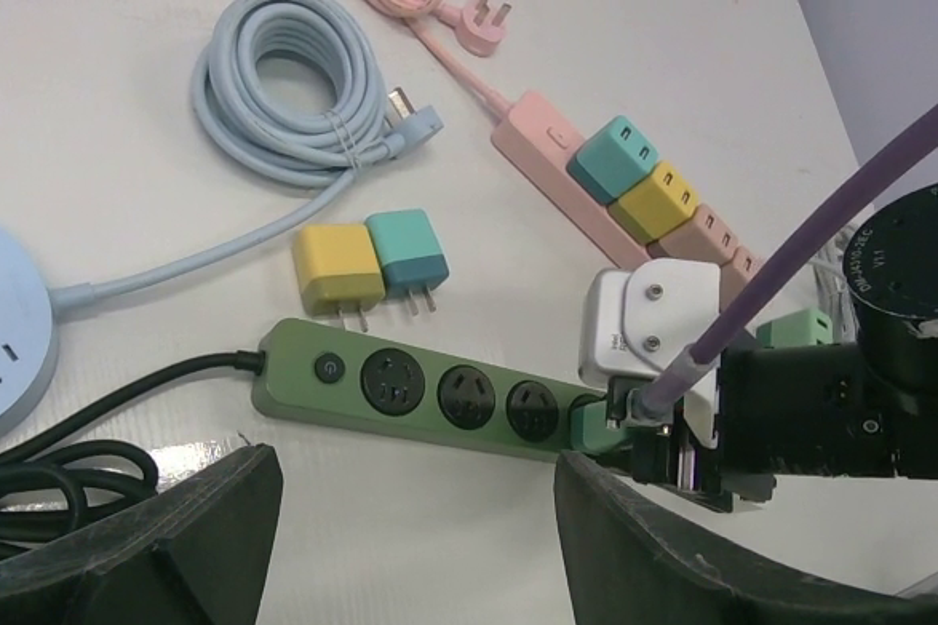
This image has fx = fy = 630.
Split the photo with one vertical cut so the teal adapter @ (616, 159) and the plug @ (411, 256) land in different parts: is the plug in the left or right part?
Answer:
Left.
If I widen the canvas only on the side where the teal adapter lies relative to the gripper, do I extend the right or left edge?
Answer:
Right.
